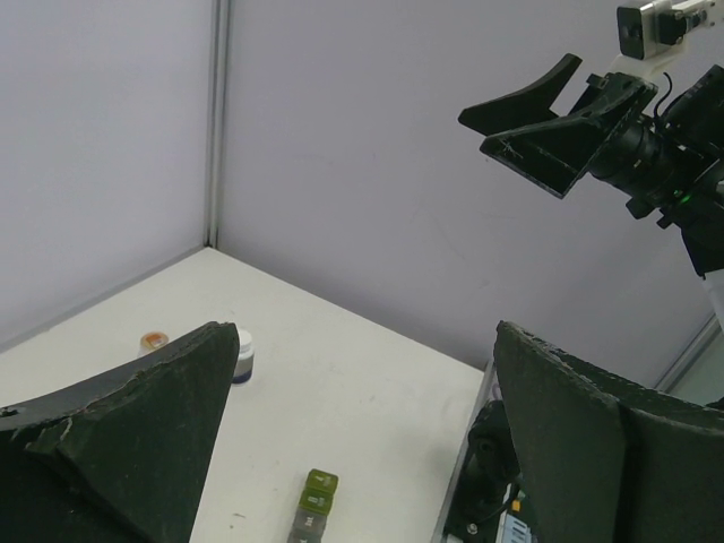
Ranking the point at x=442, y=396 and the point at x=701, y=182 by depth, the farther comes out as the point at x=442, y=396.
Ranking the point at x=266, y=266 and the point at x=574, y=465 by depth, the farther comes out as the point at x=266, y=266.
Ranking the point at x=164, y=491 and the point at x=404, y=78 by depth, the farther comes out as the point at x=404, y=78.
